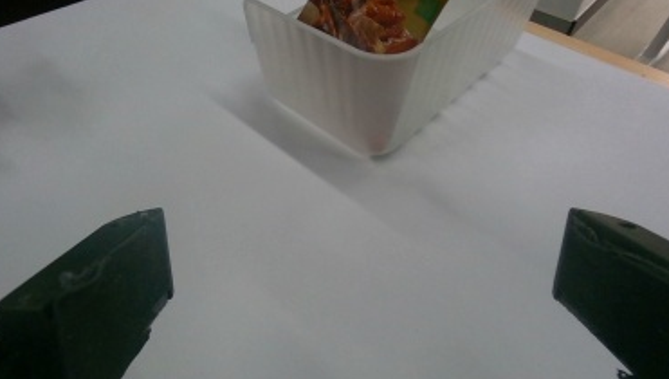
Report the depth value at the surface at (184,141). -> The camera is 30.6 cm from the surface at (184,141).
Which object has the greater depth, the surface at (181,40) or the surface at (612,367)? -> The surface at (181,40).
What's the camera's distance to the surface at (294,110)? -> Approximately 31.4 cm.
